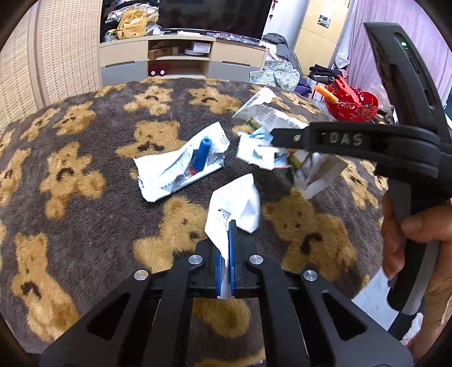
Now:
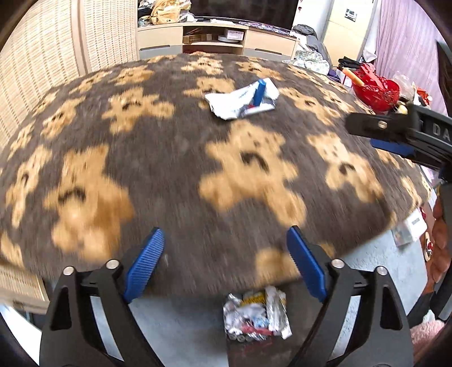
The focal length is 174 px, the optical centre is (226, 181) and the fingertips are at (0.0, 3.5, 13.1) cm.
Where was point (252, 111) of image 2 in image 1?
[191, 180]
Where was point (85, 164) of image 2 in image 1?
[31, 255]
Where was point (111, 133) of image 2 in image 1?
[46, 217]
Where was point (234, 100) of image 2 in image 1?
[167, 169]
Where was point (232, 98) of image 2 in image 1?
[164, 166]
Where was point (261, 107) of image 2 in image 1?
[205, 170]
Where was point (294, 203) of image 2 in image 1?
[236, 311]
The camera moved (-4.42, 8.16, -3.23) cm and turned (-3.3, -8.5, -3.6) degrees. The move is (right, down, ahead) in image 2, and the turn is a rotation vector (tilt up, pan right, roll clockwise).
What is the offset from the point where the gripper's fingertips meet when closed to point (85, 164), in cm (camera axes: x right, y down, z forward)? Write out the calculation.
Match in image 1: (31, 255)
Lens distortion: too large to triangulate
Depth ≈ 14.6 cm
Right of the camera ≈ -15.8 cm
Down from the camera ≈ -1.9 cm
From the fingertips = (right, down, depth) - fingertips = (-15.8, -1.9, 14.6) - (0.0, 3.5, 13.1) = (-15.8, -5.4, 1.5) cm
Would the fingertips close on that exact spot? no
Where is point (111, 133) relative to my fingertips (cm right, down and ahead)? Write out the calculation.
Match in image 1: (46, 217)
Lens distortion: too large to triangulate
Depth ≈ 17.6 cm
Right of the camera ≈ -14.3 cm
Down from the camera ≈ -6.0 cm
From the fingertips = (right, down, depth) - fingertips = (-14.3, -6.0, 17.6) - (0.0, 3.5, 13.1) = (-14.3, -9.5, 4.5) cm
Would the fingertips close on that exact spot? no
